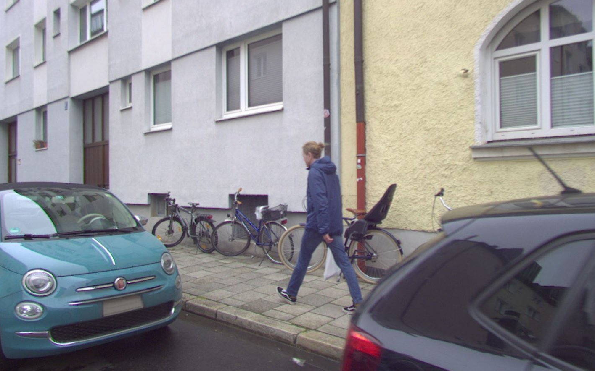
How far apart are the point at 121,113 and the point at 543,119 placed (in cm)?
888

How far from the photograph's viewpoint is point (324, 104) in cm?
624

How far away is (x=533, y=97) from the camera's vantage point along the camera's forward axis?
484 centimetres

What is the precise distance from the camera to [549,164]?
14.8 ft

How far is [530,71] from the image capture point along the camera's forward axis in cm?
488

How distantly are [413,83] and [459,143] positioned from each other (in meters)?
0.98

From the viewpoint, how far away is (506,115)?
4.99m

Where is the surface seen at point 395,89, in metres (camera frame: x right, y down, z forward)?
(1.30, -1.25, 5.60)

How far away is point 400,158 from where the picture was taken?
218 inches

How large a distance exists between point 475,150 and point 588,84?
1274 millimetres

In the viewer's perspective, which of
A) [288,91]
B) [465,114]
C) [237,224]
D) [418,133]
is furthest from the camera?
[237,224]

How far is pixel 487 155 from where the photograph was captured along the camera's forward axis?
487cm

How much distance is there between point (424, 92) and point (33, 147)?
13533mm

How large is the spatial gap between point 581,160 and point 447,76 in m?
1.68

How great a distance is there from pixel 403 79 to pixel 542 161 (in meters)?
1.91

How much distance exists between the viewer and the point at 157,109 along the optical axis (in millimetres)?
9578

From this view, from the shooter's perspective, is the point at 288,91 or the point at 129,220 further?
the point at 288,91

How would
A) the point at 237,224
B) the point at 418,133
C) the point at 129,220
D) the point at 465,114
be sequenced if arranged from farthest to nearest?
the point at 237,224
the point at 418,133
the point at 465,114
the point at 129,220

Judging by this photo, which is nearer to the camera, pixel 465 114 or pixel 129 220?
pixel 129 220

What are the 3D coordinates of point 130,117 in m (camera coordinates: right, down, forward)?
(-3.98, -1.57, 9.85)

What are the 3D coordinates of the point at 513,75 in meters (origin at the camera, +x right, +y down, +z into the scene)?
(2.53, -1.26, 4.99)

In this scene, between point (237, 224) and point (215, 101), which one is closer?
point (237, 224)

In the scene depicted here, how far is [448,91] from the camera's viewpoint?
16.8 ft
